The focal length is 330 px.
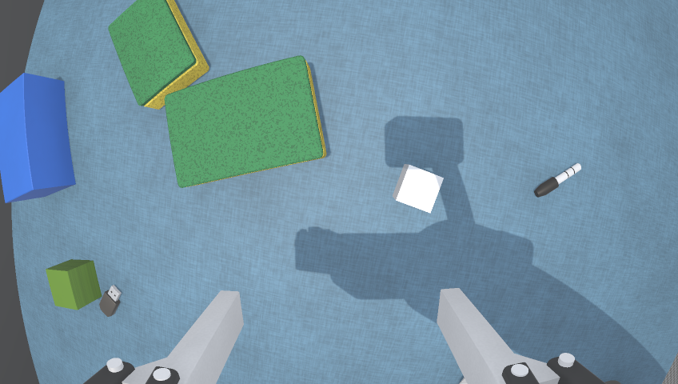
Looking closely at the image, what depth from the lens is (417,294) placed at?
0.837ft

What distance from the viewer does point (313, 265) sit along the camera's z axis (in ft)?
0.846

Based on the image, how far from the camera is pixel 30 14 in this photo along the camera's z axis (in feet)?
1.122

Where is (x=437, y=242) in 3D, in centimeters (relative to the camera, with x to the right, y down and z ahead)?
(7.7, 3.9, 25.0)

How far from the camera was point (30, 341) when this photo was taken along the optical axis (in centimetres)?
30.1

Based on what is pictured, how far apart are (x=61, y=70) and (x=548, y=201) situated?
493 mm

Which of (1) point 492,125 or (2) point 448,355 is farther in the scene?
(2) point 448,355

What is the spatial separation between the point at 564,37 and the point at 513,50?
2.34 inches

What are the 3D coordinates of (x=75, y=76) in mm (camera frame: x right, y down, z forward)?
(-273, -120, 256)

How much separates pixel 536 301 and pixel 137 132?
1.258ft

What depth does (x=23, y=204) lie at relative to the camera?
277mm

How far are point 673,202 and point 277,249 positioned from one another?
40.9cm

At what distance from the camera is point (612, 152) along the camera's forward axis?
231 millimetres

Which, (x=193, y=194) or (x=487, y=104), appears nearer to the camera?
(x=487, y=104)

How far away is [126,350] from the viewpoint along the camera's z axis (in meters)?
0.283

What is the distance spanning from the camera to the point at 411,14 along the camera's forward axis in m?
0.233

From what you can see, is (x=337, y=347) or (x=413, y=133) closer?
(x=413, y=133)
